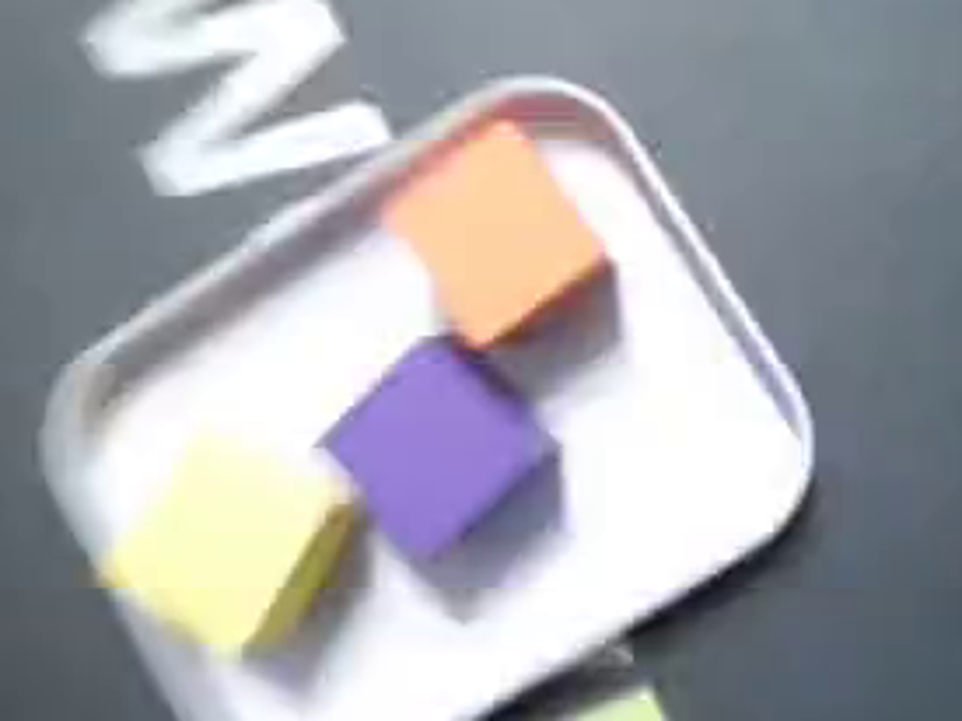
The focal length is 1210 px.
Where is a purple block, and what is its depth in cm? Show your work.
Pixel: (439, 442)
Endpoints: (370, 512), (499, 384)
Size in pixels = √((499 − 370)² + (512 − 384)²) = 182 px
Physical size ≈ 2.7 cm
Distance from the camera = focal length × physical size / size in pixels = 1210 × 2.7 / 182 = 18.0 cm
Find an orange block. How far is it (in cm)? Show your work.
Pixel: (501, 243)
Endpoints: (441, 159), (544, 309)
Size in pixels = √((544 − 441)² + (309 − 159)²) = 182 px
Physical size ≈ 2.7 cm
Distance from the camera = focal length × physical size / size in pixels = 1210 × 2.7 / 182 = 18.0 cm
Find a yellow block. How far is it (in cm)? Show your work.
Pixel: (236, 547)
Endpoints: (175, 629), (289, 457)
Size in pixels = √((289 − 175)² + (629 − 457)²) = 206 px
Physical size ≈ 3.0 cm
Distance from the camera = focal length × physical size / size in pixels = 1210 × 3.0 / 206 = 17.6 cm
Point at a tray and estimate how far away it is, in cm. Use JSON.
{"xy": [666, 393], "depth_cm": 20.1}
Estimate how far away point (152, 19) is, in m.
0.213
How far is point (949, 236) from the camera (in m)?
0.200
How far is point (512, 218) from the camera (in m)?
0.182
